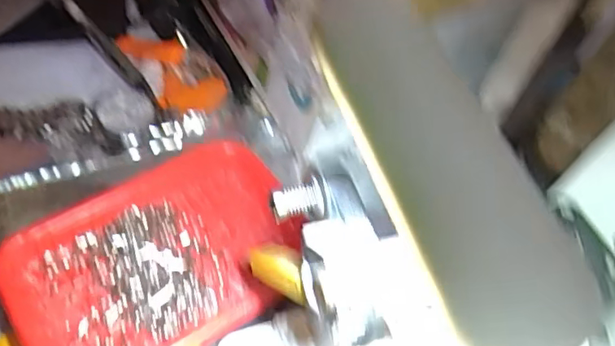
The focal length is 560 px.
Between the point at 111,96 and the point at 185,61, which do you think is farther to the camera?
the point at 185,61

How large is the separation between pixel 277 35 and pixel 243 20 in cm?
3.6

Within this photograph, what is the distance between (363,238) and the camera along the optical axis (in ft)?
0.689

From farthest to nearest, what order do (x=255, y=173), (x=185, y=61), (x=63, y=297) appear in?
(x=185, y=61) > (x=255, y=173) > (x=63, y=297)

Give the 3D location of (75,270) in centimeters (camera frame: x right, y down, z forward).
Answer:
(-13.4, 5.6, 30.9)

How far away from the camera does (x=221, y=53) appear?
43.5 centimetres

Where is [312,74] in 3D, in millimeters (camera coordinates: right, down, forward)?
(2, -57, 323)

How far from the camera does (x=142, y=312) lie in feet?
0.982

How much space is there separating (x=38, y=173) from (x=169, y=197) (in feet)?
0.300

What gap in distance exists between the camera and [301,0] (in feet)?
1.028

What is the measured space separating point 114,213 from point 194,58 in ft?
0.536

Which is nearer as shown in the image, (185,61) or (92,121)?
(92,121)

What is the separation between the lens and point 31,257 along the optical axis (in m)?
0.300

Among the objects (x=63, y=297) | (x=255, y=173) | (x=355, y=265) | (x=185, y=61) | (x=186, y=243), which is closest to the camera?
(x=355, y=265)

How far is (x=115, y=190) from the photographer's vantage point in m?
0.330

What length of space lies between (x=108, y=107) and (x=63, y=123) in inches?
1.29

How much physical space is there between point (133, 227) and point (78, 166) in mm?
70

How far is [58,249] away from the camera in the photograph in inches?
12.17

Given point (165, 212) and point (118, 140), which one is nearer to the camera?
point (165, 212)

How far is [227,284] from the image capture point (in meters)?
0.321

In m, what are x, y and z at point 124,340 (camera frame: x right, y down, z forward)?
(-0.099, 0.090, 0.290)

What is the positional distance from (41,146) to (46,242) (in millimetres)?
96

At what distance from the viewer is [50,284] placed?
300 millimetres
